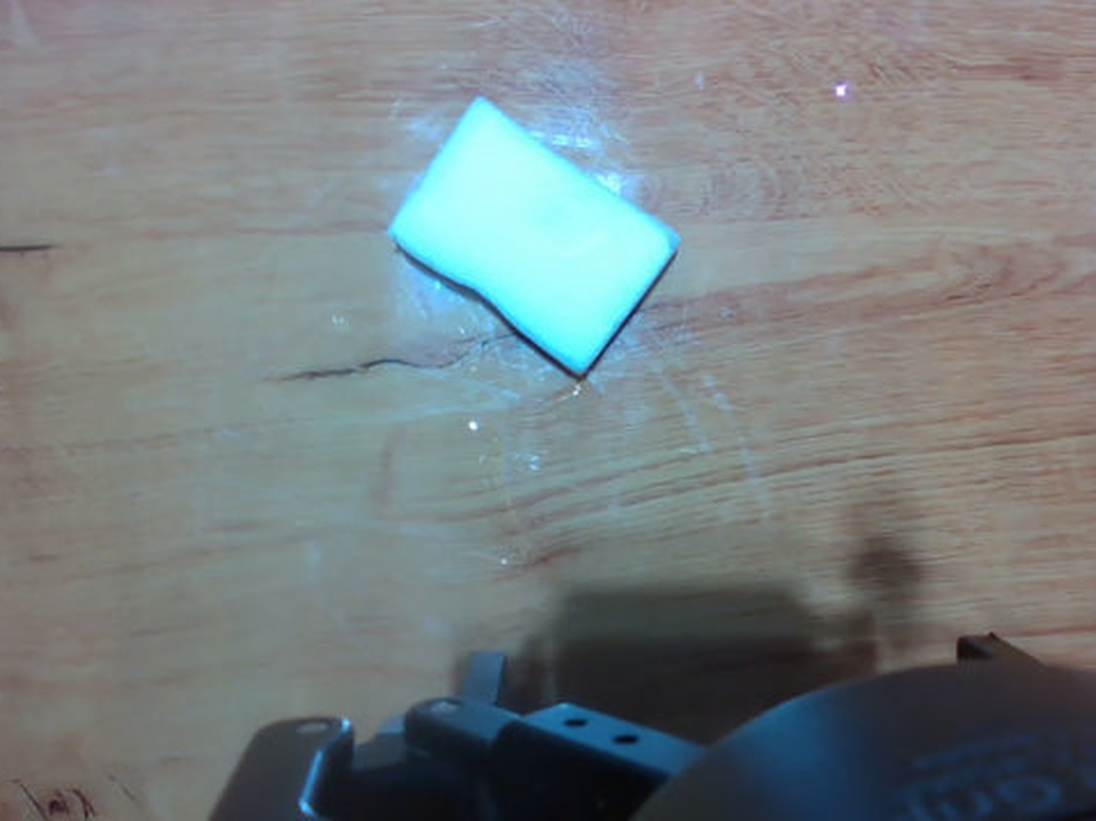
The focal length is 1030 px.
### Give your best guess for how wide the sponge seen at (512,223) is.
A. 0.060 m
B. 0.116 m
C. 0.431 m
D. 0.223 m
A

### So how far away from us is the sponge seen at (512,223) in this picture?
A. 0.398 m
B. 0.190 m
A

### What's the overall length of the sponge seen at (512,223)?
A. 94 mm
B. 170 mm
A

